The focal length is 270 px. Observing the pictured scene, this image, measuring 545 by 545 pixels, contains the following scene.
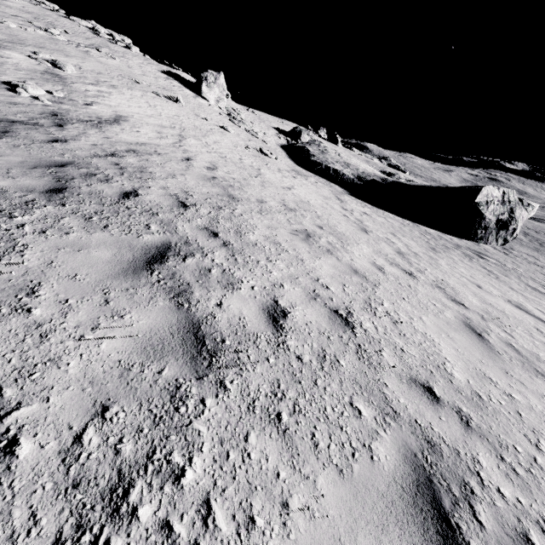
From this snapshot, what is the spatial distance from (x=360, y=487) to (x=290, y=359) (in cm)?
125

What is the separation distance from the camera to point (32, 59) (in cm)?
1495

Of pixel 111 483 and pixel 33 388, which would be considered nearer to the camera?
pixel 111 483

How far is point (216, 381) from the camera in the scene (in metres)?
2.54

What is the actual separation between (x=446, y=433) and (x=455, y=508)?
72cm

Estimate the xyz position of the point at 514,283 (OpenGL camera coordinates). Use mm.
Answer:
(10599, -466, -11922)

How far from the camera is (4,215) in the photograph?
12.4ft

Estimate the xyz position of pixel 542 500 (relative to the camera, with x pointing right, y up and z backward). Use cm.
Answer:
(244, -206, -247)

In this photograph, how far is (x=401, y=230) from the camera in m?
15.1

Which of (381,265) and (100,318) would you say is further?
(381,265)

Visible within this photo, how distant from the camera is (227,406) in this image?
2.37 m

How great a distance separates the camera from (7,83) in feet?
35.7

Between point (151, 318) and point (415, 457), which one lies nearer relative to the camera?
point (415, 457)

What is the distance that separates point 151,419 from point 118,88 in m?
21.9

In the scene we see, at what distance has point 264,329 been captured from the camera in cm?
333

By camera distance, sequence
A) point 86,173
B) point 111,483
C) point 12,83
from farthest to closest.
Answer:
point 12,83
point 86,173
point 111,483

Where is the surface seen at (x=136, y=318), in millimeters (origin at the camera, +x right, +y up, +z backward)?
(-1446, -485, -2900)

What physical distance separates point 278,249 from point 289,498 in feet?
13.7

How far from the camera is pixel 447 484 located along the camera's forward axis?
2.35 metres

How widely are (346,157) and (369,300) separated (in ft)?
104

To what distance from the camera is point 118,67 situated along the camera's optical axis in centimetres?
2266

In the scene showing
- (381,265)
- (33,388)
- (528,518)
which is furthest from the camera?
(381,265)

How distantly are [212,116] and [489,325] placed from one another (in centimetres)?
2625
